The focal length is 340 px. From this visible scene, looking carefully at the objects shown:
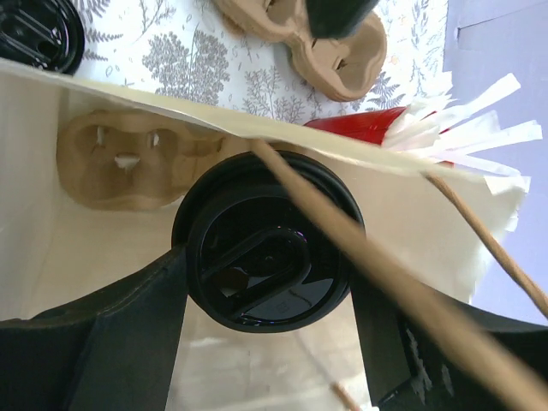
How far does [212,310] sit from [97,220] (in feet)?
0.70

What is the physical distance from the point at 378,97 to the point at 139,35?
0.32 m

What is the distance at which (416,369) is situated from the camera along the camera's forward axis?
8.0cm

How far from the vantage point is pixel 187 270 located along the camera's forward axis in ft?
0.46

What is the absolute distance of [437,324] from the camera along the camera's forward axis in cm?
7.1

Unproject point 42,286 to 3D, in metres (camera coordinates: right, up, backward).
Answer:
(-0.203, -0.068, -0.291)

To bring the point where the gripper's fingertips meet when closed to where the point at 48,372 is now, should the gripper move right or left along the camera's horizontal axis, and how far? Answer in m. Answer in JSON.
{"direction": "left", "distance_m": 0.037}

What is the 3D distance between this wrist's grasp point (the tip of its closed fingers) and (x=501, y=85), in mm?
251

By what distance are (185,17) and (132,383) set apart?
35.6 centimetres

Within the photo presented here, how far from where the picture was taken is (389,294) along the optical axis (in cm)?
9.9

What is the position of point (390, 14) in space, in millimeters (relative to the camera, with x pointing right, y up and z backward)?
(163, 273, -469)

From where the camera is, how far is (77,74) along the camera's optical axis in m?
0.30

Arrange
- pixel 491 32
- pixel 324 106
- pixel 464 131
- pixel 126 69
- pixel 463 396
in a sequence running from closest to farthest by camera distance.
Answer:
pixel 463 396 → pixel 464 131 → pixel 126 69 → pixel 324 106 → pixel 491 32

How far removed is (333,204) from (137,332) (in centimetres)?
8.8

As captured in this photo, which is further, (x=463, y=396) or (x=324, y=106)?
(x=324, y=106)

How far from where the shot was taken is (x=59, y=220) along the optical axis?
296 millimetres

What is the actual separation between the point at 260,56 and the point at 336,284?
320 mm

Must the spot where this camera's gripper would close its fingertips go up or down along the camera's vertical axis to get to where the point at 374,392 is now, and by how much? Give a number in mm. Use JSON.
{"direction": "down", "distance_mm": 43}

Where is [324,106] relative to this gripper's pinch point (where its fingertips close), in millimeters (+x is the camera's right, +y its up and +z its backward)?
(66, 153, -287)

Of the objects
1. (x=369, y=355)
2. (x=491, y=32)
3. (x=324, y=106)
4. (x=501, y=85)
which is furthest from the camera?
(x=491, y=32)

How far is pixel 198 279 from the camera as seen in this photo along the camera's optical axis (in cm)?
14.0

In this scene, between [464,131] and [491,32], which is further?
[491,32]

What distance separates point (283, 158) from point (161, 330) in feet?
0.26

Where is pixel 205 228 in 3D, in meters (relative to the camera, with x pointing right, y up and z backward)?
(-0.028, -0.008, -0.136)

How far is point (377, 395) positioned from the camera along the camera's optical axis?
4.39 inches

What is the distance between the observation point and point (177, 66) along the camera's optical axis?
13.58 inches

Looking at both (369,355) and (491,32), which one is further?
(491,32)
